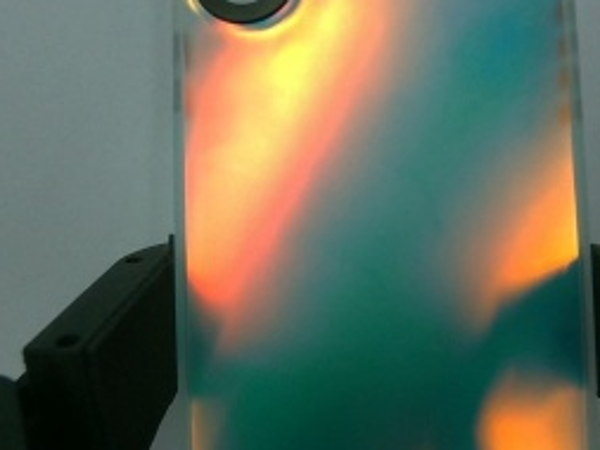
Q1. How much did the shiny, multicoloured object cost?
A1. I can't tell its price from the photo.

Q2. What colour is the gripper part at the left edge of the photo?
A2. The gripper part on the left is black.

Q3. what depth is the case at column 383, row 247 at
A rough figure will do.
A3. That's 8 centimeters.

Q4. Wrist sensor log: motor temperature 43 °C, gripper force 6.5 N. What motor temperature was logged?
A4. 43 °C

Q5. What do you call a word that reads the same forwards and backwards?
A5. A palindrome

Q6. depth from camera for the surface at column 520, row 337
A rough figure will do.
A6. It's roughly 8 centimeters from the lens.

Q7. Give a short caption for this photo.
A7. Glowing multicoloured panel between gripper jaws

